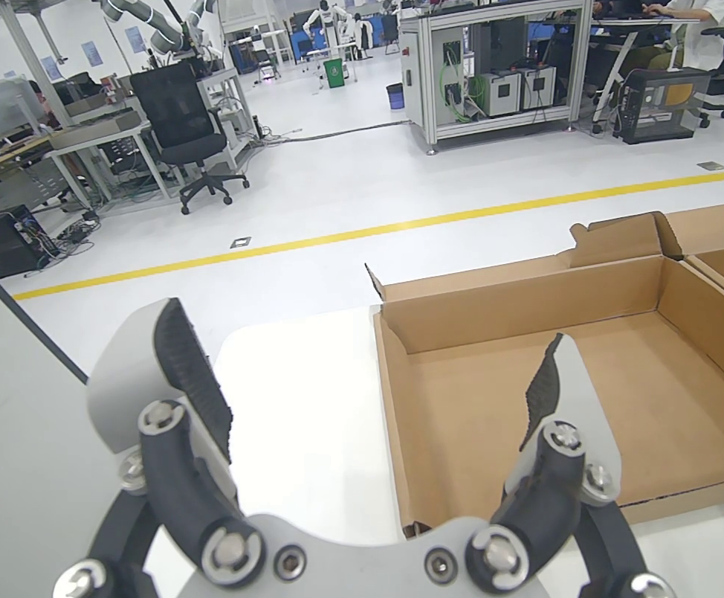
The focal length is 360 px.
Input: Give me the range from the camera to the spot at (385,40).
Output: Maybe 19.8 feet.
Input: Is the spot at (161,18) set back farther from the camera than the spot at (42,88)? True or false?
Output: False.
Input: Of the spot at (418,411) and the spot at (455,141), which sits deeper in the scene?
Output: It would be the spot at (455,141).
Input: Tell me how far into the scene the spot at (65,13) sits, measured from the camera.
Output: 11.6 feet, roughly.
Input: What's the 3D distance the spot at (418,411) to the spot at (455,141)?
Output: I'd say 10.6 feet.
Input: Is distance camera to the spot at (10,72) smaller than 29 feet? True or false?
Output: True.
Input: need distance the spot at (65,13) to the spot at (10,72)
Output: Just about 2.9 feet.
